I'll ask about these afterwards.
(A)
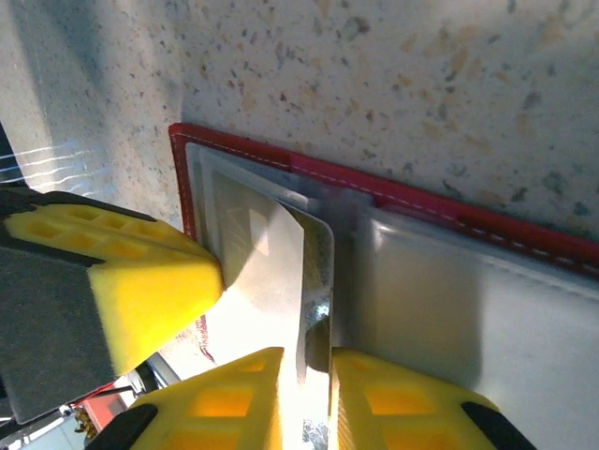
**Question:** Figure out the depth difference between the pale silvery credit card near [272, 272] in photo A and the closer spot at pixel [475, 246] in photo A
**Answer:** 4.4 cm.

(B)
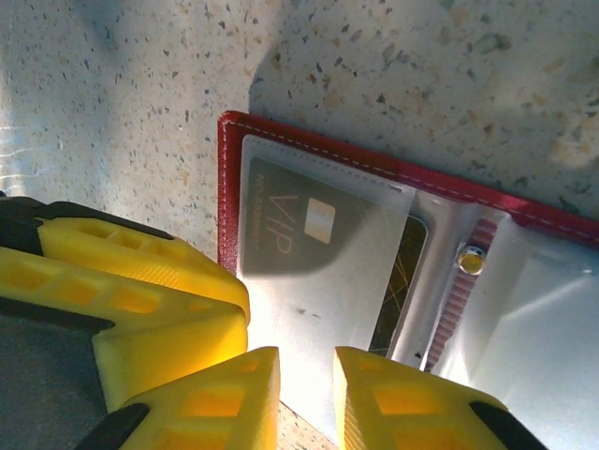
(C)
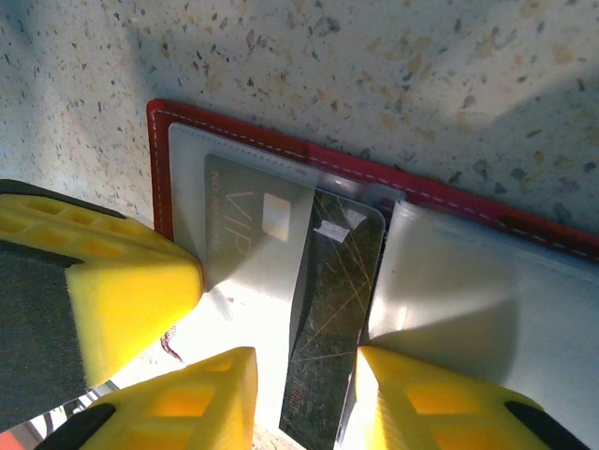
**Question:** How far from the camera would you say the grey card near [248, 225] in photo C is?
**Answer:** 9.9 cm.

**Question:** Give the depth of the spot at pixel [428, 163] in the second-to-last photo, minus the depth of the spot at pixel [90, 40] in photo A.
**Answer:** -7.3 cm.

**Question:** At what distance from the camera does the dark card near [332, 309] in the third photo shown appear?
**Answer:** 9.1 cm.

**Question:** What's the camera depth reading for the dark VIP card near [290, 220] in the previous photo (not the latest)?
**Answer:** 10.5 cm.

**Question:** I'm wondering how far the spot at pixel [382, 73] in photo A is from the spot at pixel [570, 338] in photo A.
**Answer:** 5.2 cm.

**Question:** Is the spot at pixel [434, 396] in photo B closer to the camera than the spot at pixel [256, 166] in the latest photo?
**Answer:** Yes.

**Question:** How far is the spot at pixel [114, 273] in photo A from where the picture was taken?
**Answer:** 9.6 cm.

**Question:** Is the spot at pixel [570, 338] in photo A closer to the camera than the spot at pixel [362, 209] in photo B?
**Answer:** Yes.

